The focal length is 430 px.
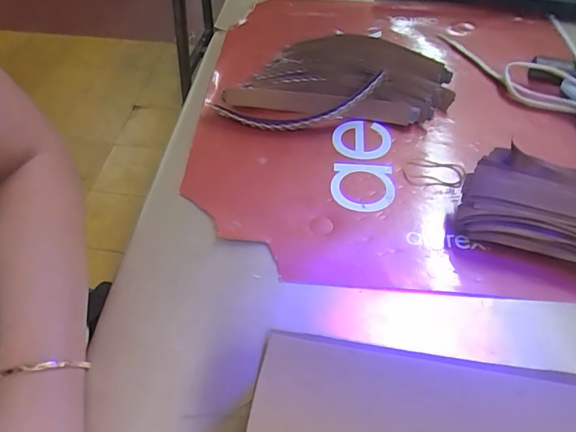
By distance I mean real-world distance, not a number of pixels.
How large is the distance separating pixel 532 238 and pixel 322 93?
0.23 m

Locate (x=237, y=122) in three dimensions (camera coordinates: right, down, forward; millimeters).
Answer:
(-50, -93, 421)

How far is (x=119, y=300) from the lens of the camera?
0.32m

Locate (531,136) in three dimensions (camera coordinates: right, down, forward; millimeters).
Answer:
(238, -77, 415)

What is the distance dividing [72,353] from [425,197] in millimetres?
288

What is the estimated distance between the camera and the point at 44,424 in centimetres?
22.6

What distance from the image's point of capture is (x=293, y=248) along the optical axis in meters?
0.34

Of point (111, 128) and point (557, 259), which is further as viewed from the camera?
point (111, 128)

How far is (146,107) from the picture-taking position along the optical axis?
1.50 m

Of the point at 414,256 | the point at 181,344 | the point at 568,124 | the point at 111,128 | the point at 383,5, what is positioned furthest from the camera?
the point at 111,128

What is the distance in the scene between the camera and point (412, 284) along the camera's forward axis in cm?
31.8

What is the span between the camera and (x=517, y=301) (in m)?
0.31

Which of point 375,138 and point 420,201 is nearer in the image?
point 420,201

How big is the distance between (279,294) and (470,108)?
291 millimetres

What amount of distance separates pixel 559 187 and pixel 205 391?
0.29m

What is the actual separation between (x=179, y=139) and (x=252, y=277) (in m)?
0.17

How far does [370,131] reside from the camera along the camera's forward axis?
42.0 cm

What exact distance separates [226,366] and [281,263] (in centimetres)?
8.5

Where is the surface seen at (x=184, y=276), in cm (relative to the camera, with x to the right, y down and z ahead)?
(-7.9, 4.6, 32.6)

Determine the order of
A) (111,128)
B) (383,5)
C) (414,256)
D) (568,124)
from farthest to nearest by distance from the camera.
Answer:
(111,128) → (383,5) → (568,124) → (414,256)

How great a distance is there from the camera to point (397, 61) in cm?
44.2

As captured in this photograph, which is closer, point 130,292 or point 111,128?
point 130,292

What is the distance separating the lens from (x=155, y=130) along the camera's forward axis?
1.39 m
